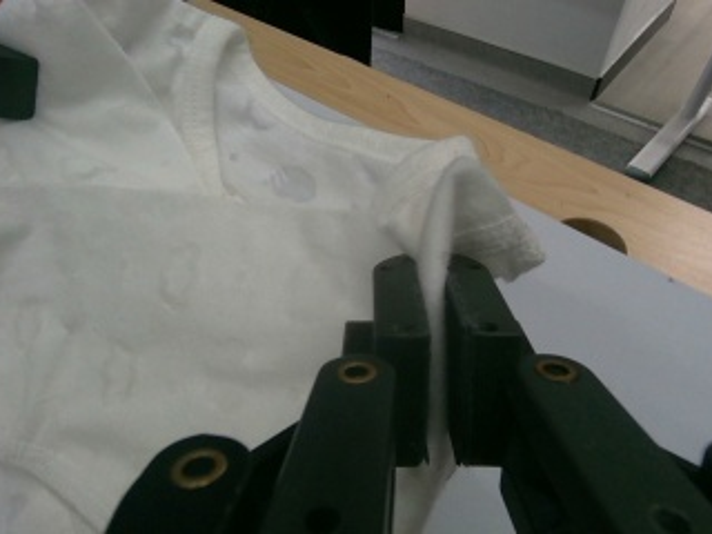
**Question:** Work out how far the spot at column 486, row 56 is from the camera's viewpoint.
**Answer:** Approximately 163.5 cm

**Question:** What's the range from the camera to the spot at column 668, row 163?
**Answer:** Approximately 129.7 cm

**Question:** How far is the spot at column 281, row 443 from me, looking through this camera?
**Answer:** Approximately 6.7 cm

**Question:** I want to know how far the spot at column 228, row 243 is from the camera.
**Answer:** Approximately 17.2 cm

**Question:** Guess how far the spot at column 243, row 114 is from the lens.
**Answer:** Approximately 18.0 cm

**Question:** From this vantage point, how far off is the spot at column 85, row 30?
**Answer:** Approximately 16.9 cm

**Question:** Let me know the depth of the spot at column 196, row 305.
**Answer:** Approximately 17.0 cm

